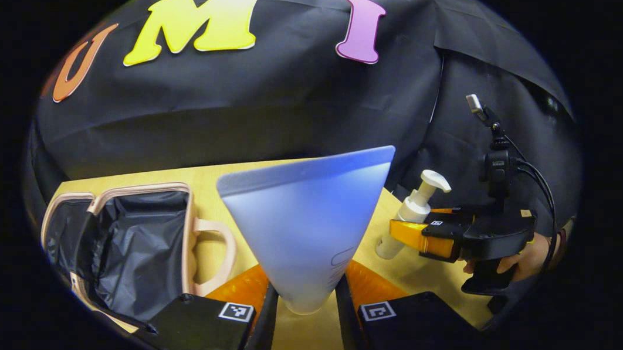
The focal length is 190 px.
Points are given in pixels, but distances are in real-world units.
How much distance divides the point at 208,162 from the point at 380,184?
19.83 inches

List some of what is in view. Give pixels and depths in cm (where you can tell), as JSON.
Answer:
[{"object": "pink suitcase", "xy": [131, 240]}, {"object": "pale blue tube", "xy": [307, 228], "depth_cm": 5.6}]

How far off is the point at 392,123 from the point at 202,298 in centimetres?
68.6

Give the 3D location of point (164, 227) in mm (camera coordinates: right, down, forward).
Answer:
(-253, 100, 238)

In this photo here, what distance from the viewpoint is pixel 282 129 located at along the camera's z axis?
1.627 ft

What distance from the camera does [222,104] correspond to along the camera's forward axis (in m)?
0.384

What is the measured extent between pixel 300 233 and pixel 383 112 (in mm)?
636

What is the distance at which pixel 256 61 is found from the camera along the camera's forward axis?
35.6 cm

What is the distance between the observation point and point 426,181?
0.204 meters

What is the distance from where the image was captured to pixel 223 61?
0.325 meters

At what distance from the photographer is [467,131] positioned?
0.521 meters

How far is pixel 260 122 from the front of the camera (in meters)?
0.456

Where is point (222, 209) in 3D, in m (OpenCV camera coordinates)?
(-0.178, 0.077, 0.342)

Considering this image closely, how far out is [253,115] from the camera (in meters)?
0.436

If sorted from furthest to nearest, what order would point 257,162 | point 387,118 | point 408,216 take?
point 387,118 → point 257,162 → point 408,216

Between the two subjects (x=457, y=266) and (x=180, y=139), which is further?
(x=180, y=139)

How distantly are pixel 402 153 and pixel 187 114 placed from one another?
722 mm

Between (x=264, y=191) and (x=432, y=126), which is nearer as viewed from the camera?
(x=264, y=191)
